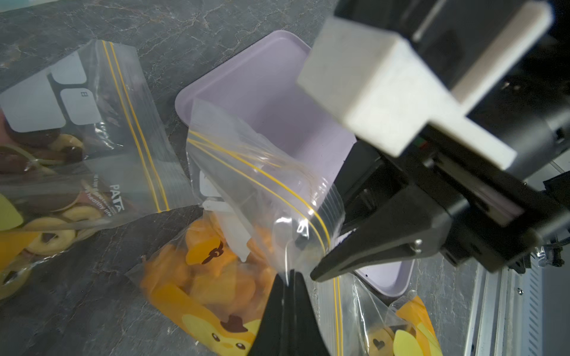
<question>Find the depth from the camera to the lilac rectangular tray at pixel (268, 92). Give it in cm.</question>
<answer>Depth: 32.1 centimeters.</answer>
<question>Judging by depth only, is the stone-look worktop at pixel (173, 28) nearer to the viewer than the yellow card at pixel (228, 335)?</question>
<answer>no</answer>
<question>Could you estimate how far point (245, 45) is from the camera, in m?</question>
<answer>It's about 0.348 meters away.</answer>
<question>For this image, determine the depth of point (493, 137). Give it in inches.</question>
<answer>About 2.7 inches from the camera.</answer>
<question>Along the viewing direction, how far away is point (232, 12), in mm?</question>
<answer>I'd say 369 millimeters.</answer>
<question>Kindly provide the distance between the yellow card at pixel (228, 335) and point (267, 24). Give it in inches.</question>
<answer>Roughly 17.7 inches.</answer>
